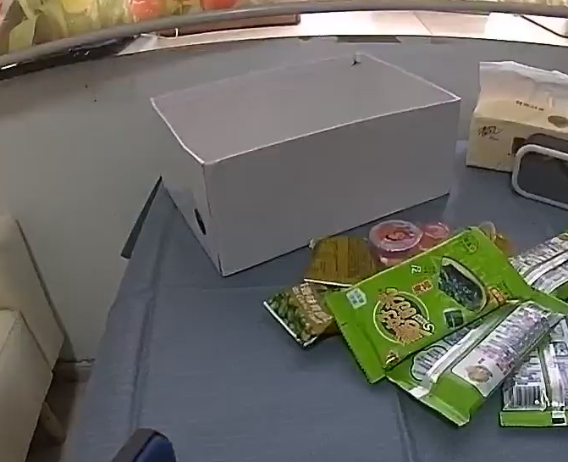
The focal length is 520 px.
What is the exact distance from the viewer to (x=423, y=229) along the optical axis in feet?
1.613

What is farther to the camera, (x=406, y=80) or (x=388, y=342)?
(x=406, y=80)

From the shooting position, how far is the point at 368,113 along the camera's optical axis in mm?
702

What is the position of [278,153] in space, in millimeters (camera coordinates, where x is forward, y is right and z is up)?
(458, -6, 69)

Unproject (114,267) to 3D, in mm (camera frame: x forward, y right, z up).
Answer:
(995, -339, -65)

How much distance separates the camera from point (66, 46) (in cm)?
69.1

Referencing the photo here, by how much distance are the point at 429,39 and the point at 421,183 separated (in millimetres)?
296

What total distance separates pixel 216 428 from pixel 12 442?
0.679 metres

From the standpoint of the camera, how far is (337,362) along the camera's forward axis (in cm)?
40.2

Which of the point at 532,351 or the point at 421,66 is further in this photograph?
the point at 421,66

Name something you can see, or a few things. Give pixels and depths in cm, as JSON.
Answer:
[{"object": "open white box", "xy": [310, 158], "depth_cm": 47.8}, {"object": "blue-covered table", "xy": [276, 459], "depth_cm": 33.5}, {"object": "small red-lidded cup", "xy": [396, 235], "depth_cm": 48.4}, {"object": "tissue box", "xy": [521, 120], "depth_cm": 58.1}]

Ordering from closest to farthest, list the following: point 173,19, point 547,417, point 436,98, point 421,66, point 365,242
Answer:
point 547,417
point 365,242
point 436,98
point 173,19
point 421,66

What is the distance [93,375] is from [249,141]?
363 mm

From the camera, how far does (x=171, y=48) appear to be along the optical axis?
29.82 inches

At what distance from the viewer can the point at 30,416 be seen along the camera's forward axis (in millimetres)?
892

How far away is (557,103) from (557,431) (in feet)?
1.430

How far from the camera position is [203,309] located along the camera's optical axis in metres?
0.466

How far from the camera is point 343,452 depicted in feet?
1.096
